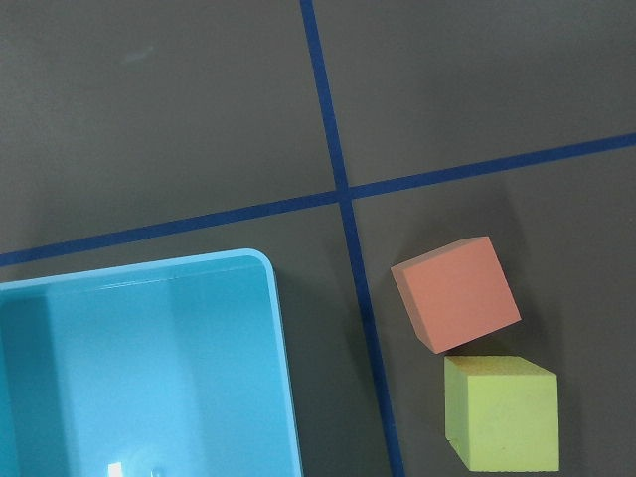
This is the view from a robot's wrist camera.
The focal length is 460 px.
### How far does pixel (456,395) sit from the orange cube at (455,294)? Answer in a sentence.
The Euclidean distance from the orange cube at (455,294) to pixel (456,395) measures 8.2 cm.

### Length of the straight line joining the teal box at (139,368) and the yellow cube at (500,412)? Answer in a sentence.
The teal box at (139,368) and the yellow cube at (500,412) are 27.1 cm apart.

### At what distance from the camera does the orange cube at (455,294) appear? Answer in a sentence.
The estimated depth of the orange cube at (455,294) from the camera is 31.1 cm.

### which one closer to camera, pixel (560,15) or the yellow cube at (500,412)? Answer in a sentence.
Measured from the camera, the closer of pixel (560,15) and the yellow cube at (500,412) is the yellow cube at (500,412).

